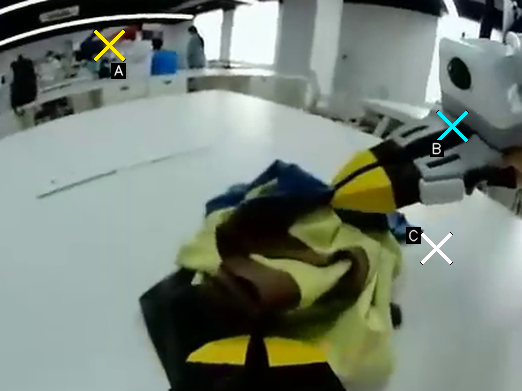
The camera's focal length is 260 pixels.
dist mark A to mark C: 612 cm
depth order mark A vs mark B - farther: Mark A
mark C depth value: 25 cm
